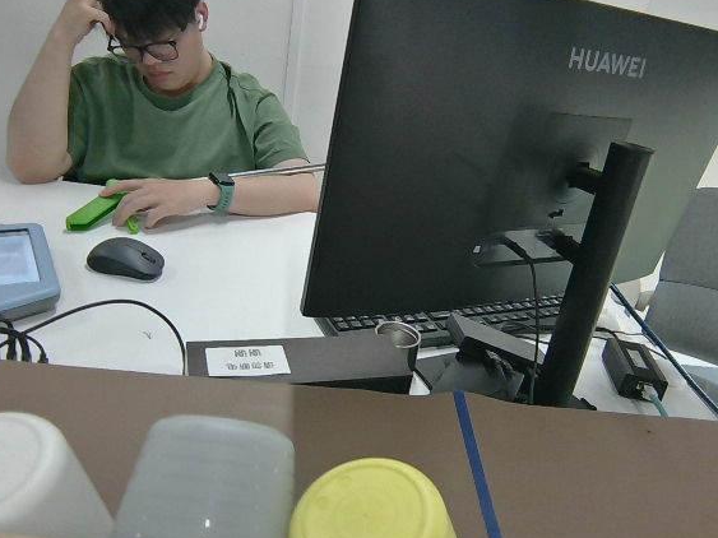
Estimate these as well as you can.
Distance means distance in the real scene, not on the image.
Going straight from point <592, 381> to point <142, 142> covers 37.1 inches.
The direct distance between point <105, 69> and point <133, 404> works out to 36.8 inches.
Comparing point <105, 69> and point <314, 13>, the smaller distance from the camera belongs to point <105, 69>.
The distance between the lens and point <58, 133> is 42.3 inches.
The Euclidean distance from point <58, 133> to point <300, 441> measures 34.6 inches.
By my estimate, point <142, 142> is 46.9 inches from the camera.
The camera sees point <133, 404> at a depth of 18.5 inches.
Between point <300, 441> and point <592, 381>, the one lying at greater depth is point <592, 381>.
